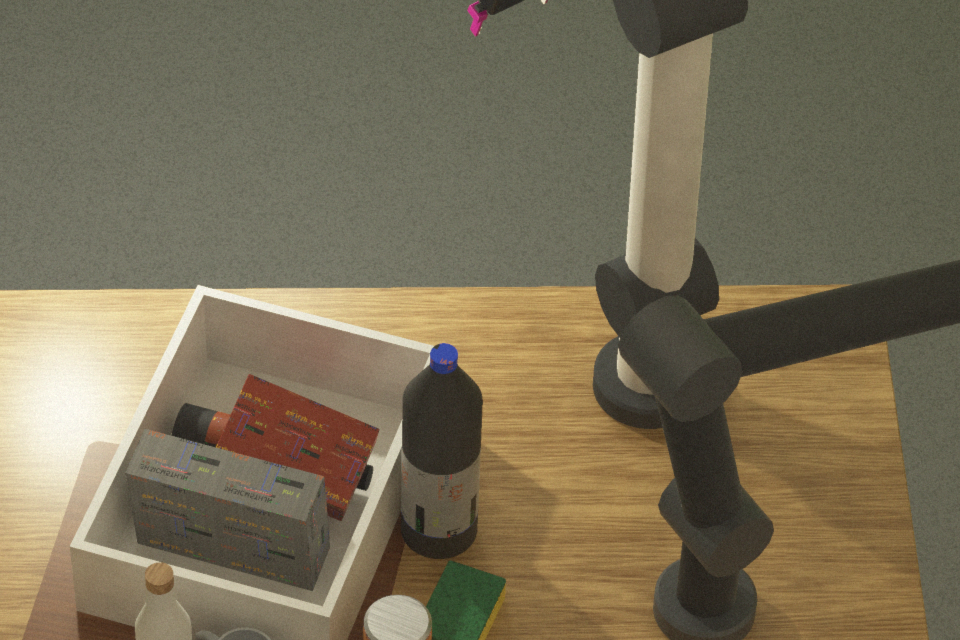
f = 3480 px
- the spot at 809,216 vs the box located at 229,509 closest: The box located at 229,509.
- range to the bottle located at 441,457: 3.81 m.
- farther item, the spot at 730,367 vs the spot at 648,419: The spot at 648,419.
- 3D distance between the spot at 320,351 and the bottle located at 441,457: 0.30 m.
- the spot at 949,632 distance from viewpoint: 4.67 m.
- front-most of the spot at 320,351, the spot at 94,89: The spot at 320,351.
